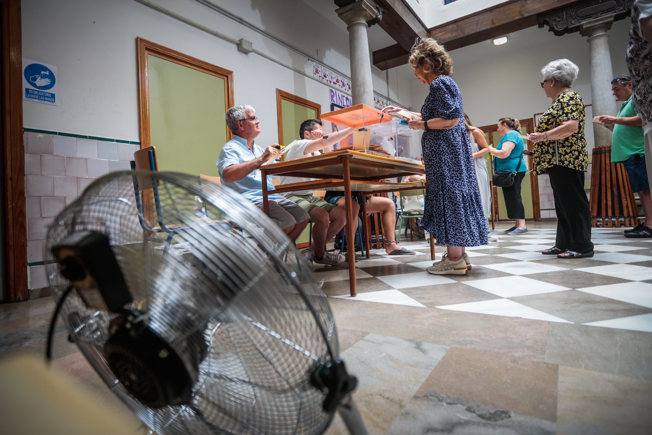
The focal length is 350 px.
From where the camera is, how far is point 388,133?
2443 mm

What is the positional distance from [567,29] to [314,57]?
3.86m

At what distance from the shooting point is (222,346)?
16.6 inches

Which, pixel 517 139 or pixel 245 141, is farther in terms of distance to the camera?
pixel 517 139

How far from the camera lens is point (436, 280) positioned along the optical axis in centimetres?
192

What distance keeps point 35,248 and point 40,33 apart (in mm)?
1394

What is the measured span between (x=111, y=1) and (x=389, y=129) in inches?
91.2

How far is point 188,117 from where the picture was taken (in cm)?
322

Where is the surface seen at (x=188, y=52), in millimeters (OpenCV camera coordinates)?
(-1266, -1521, 3209)

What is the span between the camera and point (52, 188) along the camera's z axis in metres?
2.26

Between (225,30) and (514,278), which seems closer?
(514,278)

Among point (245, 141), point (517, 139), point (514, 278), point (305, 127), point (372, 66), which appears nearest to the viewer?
point (514, 278)

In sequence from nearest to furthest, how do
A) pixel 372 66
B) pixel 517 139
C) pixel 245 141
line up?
pixel 245 141
pixel 517 139
pixel 372 66

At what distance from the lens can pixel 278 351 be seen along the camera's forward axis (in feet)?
1.24

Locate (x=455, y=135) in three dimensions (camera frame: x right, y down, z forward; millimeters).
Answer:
(726, -461, 1958)

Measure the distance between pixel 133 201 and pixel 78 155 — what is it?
2.41 m

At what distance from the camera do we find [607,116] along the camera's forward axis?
2.14 meters

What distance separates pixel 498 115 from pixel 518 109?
0.37 m

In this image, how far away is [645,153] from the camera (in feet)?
3.49

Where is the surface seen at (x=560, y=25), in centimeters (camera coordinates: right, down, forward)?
(352, -289, 524)

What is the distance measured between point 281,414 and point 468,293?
4.56 ft

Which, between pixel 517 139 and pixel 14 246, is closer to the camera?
pixel 14 246

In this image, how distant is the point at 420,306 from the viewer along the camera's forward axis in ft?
4.61
